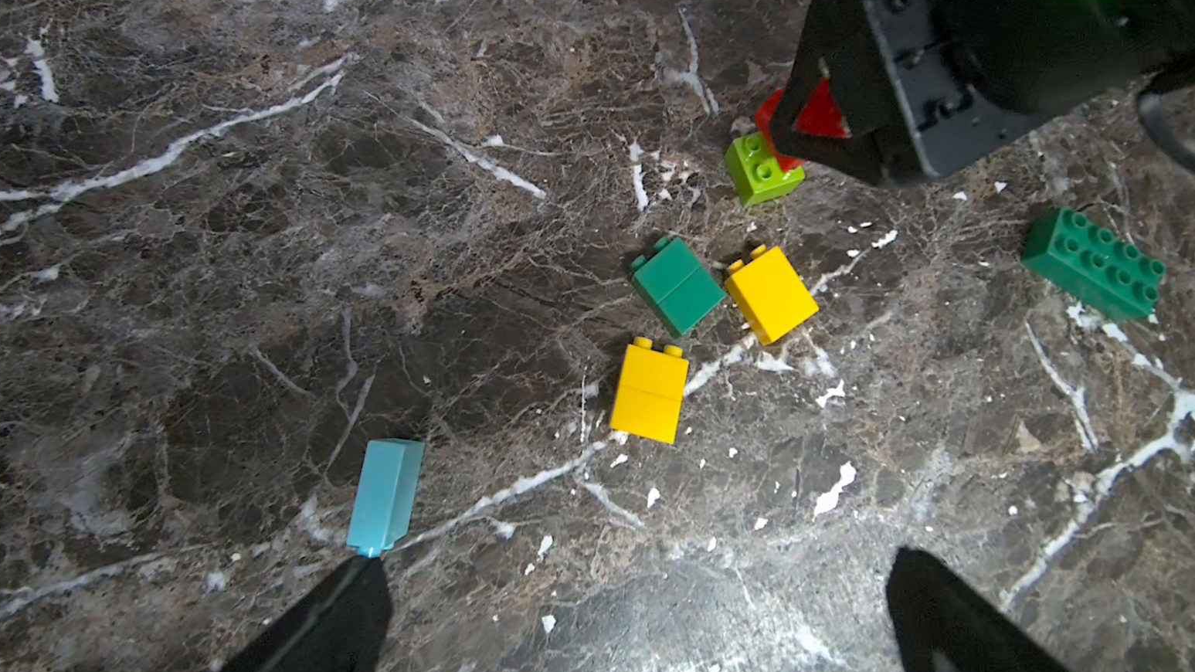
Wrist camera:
how wide would u say the dark green brick located at (677,286) is
In m, please. Answer in a sentence.
=> The width of the dark green brick located at (677,286) is 0.034 m.
Tell which is farther away: the dark green brick located at (677,286) or the pale blue brick located at (383,497). Answer in a sentence.
=> Looking at the dark green brick located at (677,286) and the pale blue brick located at (383,497), the one further back is the dark green brick.
